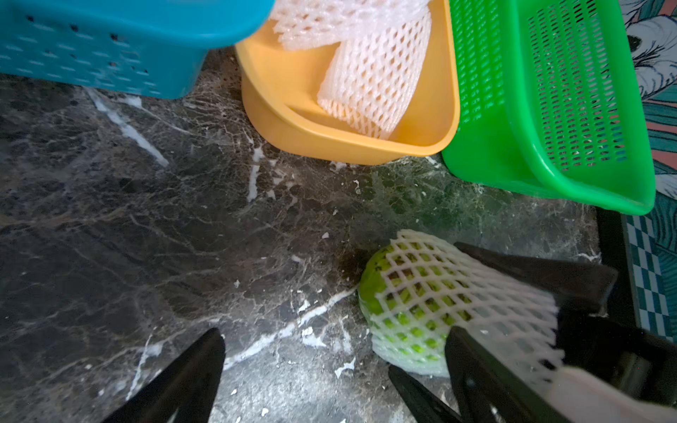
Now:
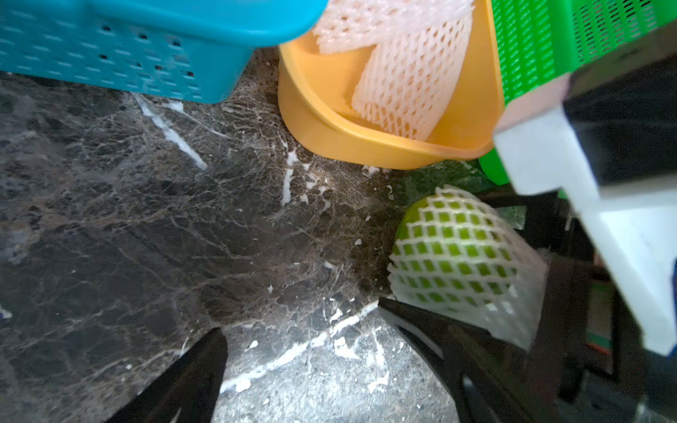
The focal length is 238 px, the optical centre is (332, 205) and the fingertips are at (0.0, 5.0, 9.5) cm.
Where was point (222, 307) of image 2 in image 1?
[187, 303]
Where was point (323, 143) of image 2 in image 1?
[288, 140]
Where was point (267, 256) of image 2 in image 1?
[233, 251]
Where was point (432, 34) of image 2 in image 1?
[392, 34]
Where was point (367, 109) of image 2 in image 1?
[334, 106]
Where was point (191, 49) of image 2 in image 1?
[140, 47]
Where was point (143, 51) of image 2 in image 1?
[88, 48]
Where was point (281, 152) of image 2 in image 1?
[247, 148]
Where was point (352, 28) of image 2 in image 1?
[312, 26]
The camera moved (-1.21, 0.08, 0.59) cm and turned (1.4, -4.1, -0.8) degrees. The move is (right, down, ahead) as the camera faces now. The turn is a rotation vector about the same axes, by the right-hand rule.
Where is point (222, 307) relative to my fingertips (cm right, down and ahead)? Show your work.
Match in image 1: (187, 303)
Lens distortion: small
With the camera's turn undone = (187, 303) rotated by (-1.4, 4.1, 0.8) degrees = (207, 304)
Parallax in x = 207 - 222 = -15 px
Pixels from centre = 207 - 332 = -125 px
Depth = (focal length * move right - pixels from centre * move ahead) / parallax = (238 * (-1.21) - (-125) * 0.59) / (-15) = (-287.98 - (-73.75)) / (-15) = -214.23 / (-15) = 14.3 cm
Right of the camera: about -6.6 cm
Down from the camera: about 5.7 cm
From the fingertips = (right, down, depth) - fingertips = (-6.6, 5.7, 14.3) - (0.0, 5.0, 9.5) = (-6.6, 0.7, 4.8) cm
Would closing now pinch that exact spot? no
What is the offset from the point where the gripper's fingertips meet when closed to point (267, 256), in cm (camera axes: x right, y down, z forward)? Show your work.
Match in image 1: (233, 251)
Lens distortion: small
With the camera's turn undone = (233, 251) rotated by (-1.4, 4.1, 0.8) degrees = (251, 255)
Parallax in x = 251 - 267 = -16 px
Pixels from centre = 251 - 332 = -81 px
Depth = (focal length * move right - pixels from centre * move ahead) / parallax = (238 * (-1.21) - (-81) * 0.59) / (-16) = (-287.98 - (-47.79)) / (-16) = -240.19 / (-16) = 15.0 cm
Right of the camera: about -4.1 cm
Down from the camera: about 3.0 cm
From the fingertips = (right, down, depth) - fingertips = (-4.1, 3.0, 15.0) - (0.0, 5.0, 9.5) = (-4.1, -2.0, 5.5) cm
Would closing now pinch that exact spot? no
